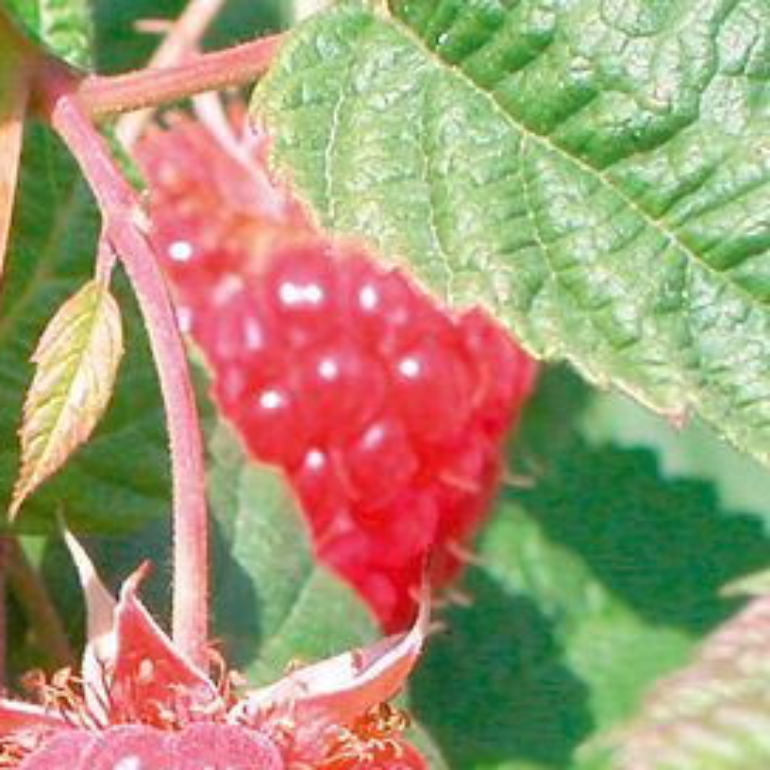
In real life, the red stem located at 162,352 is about 0.022 m long.
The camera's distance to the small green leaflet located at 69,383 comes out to 0.173 m.
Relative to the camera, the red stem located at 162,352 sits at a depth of 0.173 m.
